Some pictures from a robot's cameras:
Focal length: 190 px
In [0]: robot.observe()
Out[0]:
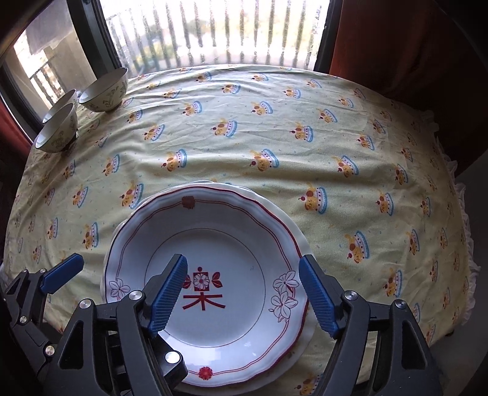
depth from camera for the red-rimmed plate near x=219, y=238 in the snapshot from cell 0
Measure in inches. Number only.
7

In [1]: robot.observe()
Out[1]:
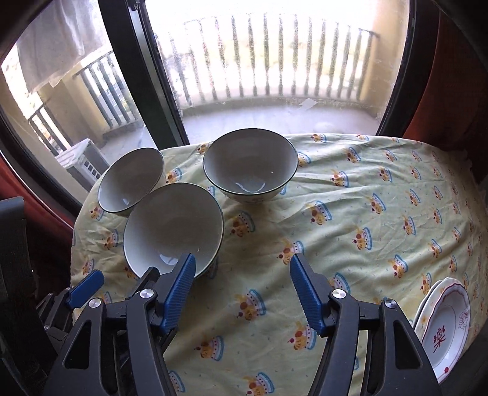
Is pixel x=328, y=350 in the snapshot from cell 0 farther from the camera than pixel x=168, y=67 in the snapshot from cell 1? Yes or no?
no

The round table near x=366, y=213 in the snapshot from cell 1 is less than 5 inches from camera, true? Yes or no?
no

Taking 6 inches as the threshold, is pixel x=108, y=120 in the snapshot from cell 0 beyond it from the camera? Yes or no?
yes

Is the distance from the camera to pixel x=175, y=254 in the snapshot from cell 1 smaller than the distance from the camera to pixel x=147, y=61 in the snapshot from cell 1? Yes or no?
yes

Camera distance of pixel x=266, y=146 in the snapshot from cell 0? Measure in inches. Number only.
10

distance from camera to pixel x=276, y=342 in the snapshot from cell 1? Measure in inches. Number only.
7

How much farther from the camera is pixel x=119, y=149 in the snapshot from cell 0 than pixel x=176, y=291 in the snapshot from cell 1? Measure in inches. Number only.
7

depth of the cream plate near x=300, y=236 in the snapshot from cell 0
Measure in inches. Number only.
6

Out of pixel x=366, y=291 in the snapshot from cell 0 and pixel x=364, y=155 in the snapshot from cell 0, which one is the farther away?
pixel x=364, y=155 in the snapshot from cell 0

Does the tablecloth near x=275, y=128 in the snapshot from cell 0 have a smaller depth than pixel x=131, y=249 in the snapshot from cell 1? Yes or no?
no

